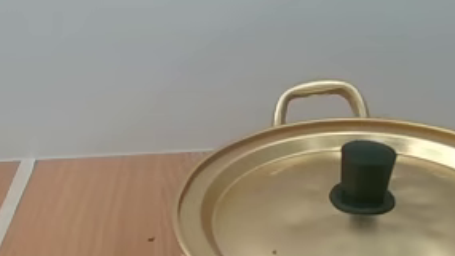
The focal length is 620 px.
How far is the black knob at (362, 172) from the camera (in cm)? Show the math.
Actual span ~ 3.1 cm
Edges: (360, 213), (365, 140)
Span in the image = sqrt((365 - 360)**2 + (213 - 140)**2) = 73 px
Distance = focal length * actual span / span in the image = 620 * 3.1 / 73 = 26.3 cm
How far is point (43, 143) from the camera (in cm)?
49.6
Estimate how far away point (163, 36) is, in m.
0.444
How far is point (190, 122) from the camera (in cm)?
48.0
